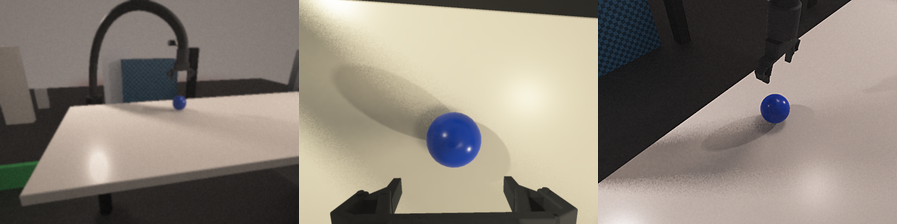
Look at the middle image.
> What's the as-the-crow-flies distance from the spot at [521, 112] to the ball at [453, 139]? (Unit: cm)
The distance is about 11 centimetres.
> Going by depth from the camera, is the spot at [367, 3] the nearer one relative to the ball at [453, 139]? (Y/N)
N.
> what depth is the spot at [430, 191] at
(Unit: cm)
The depth is 31 centimetres.
> i need the depth for the spot at [506, 59]
(Unit: cm)
Somewhere near 27 centimetres.
> What's the camera depth reading for the spot at [533, 185]? (Unit: cm)
Somewhere near 30 centimetres.
> Is the separation between the spot at [358, 154] and the camera under 10 centimetres? (Y/N)
N.
> Give me the range from the camera to the spot at [521, 112]. (Unit: cm)
Roughly 28 centimetres.
> I'd like the distance from the camera to the spot at [301, 199]. (Unit: cm)
Estimated at 32 centimetres.
